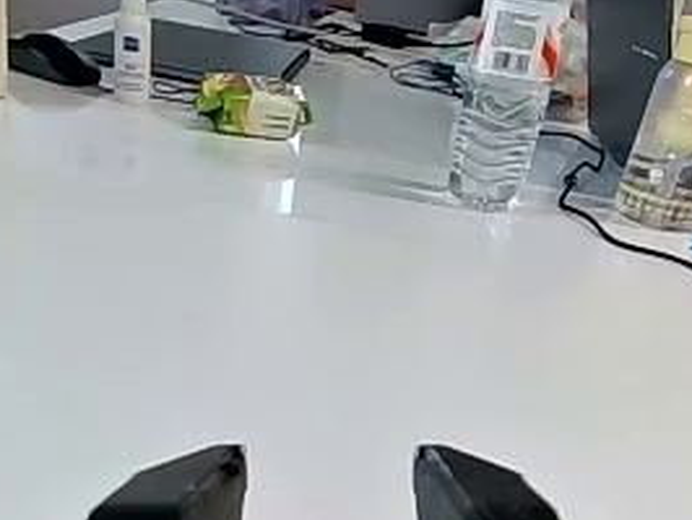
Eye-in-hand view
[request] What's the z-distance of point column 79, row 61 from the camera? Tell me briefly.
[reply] Roughly 79.7 cm.
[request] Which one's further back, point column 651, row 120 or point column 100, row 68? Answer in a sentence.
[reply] I'd go with point column 100, row 68.
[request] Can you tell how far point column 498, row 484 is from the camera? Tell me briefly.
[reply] Close to 7.8 cm.
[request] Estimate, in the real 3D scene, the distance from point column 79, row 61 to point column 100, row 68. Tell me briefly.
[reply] Around 4.4 cm, point to point.
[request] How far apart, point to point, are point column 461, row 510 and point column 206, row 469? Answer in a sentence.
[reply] They're about 2.8 cm apart.
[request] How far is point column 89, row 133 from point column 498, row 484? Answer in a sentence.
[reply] It's about 62.9 cm.
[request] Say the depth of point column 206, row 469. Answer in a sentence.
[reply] The depth is 8.2 cm.
